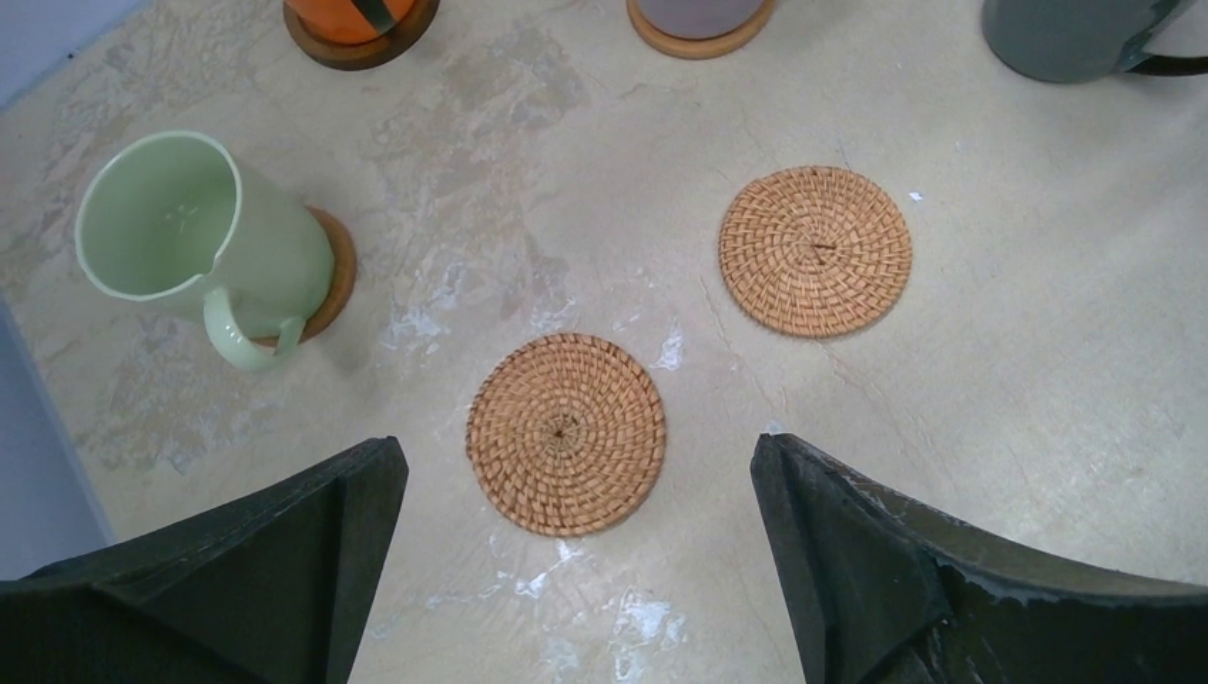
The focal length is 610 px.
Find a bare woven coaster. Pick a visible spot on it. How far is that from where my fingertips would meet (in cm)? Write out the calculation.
Where the fingertips would meet: at (581, 451), depth ≈ 14.8 cm
Bare woven coaster: at (567, 426), depth ≈ 32.5 cm
Forward = object depth - fingertip depth = 32.5 - 14.8 = 17.7 cm
Right of the fingertips ≈ -1.6 cm
Down from the fingertips ≈ 1.7 cm
Straight-line distance = √(forward² + right² + down²) = √(17.7² + (-1.6)² + 1.7²) = 17.9 cm
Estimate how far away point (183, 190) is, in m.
0.317
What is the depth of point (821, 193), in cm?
33.3
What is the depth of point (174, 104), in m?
0.423
